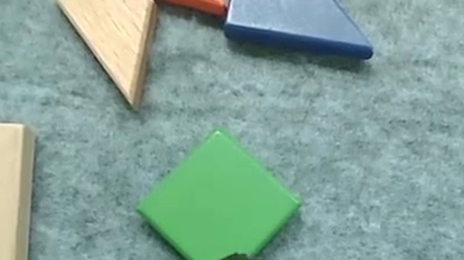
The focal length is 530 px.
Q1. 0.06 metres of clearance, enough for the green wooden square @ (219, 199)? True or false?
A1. true

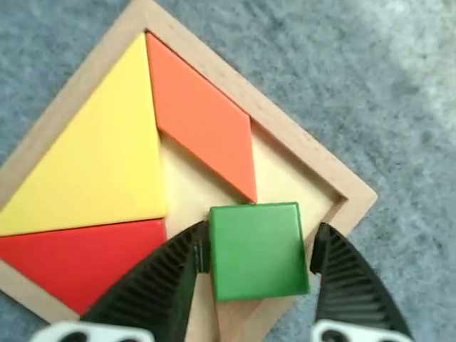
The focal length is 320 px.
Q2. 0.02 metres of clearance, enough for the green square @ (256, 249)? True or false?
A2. false

